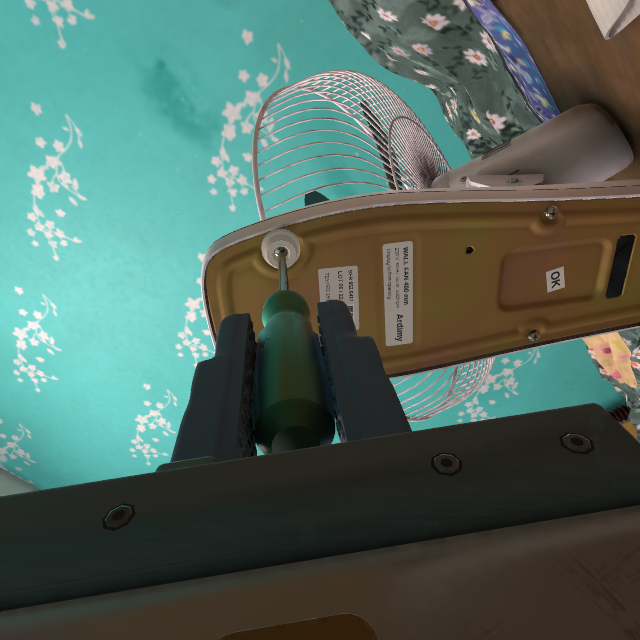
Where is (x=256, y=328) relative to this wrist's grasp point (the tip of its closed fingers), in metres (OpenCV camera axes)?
(-0.030, 0.002, 0.133)

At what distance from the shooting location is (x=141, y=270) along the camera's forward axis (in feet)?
4.70

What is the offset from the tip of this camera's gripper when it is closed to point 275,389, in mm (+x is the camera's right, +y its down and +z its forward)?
(0, 14, -47)

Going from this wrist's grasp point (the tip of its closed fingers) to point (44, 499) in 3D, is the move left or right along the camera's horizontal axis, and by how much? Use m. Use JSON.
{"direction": "left", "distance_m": 0.033}

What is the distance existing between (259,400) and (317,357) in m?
0.02

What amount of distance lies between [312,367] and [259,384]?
1.6cm

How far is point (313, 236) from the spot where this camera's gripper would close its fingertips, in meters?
0.12

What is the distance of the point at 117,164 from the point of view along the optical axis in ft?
4.13

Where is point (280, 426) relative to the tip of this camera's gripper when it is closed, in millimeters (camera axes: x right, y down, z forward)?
(2, 22, -54)

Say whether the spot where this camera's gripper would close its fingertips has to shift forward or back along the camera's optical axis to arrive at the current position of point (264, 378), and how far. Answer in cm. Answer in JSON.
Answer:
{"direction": "back", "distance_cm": 4.0}

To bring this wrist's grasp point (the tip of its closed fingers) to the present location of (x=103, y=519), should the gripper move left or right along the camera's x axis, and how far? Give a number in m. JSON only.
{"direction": "left", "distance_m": 0.021}

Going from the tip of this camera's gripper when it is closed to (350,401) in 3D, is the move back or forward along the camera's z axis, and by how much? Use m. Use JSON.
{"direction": "back", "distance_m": 0.056}

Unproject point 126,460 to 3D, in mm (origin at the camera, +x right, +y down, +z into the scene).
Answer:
(-816, 593, 1903)

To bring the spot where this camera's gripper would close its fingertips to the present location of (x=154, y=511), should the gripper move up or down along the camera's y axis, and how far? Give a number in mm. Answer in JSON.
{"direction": "down", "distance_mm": 25}

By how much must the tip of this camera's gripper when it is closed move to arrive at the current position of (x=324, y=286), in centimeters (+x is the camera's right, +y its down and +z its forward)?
(1.5, -2.5, 12.3)

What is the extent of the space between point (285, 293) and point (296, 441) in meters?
0.08

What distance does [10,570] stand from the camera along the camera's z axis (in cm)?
6.2

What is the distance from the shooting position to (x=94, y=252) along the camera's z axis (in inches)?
55.10

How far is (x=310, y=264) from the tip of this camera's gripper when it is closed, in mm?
122

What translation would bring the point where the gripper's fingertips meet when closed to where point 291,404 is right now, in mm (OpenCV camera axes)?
(5, 17, -52)
